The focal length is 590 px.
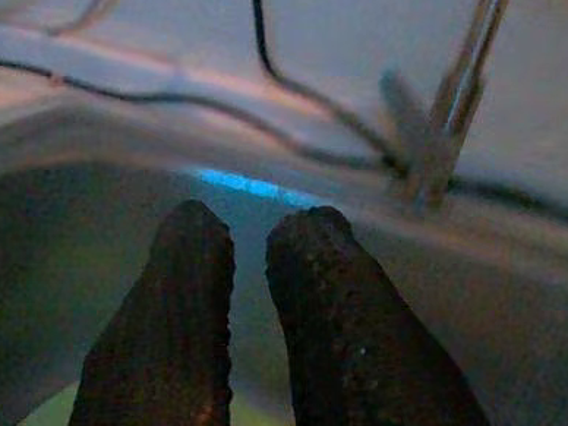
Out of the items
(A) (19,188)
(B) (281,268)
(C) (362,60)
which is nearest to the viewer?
(B) (281,268)

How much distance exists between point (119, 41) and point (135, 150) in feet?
0.433

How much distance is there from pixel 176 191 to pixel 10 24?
0.229 metres

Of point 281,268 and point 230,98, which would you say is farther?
point 230,98

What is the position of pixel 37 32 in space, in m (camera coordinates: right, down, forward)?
(-0.203, -0.148, 0.453)

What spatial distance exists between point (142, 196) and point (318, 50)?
0.165m

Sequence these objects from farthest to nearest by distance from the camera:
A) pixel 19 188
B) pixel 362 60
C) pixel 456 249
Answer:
pixel 362 60
pixel 456 249
pixel 19 188

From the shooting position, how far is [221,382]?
0.209 feet

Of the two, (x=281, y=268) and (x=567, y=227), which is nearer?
(x=281, y=268)

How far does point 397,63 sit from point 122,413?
1.264ft

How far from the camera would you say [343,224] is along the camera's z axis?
98 mm

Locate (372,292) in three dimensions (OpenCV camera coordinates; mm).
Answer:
(11, 10, 76)

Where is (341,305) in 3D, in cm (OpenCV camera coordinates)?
(0.7, 1.1, 7.3)

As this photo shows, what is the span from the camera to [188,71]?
0.443 meters

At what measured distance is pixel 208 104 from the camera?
17.35 inches

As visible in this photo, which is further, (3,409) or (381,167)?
(381,167)

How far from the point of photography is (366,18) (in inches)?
15.89

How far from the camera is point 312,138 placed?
0.428m

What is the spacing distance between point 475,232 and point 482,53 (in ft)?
0.356

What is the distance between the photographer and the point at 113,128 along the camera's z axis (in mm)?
384

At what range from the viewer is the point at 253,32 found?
0.425 meters

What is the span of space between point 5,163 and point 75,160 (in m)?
0.046

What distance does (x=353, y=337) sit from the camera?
0.069 m
